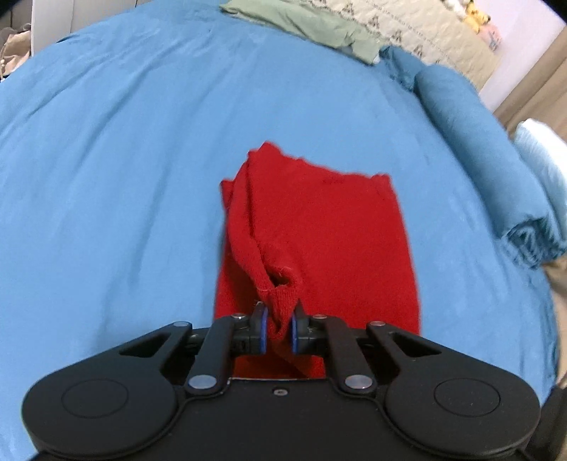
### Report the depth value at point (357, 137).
0.457 metres

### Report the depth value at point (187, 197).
0.254 metres

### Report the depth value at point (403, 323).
0.243 metres

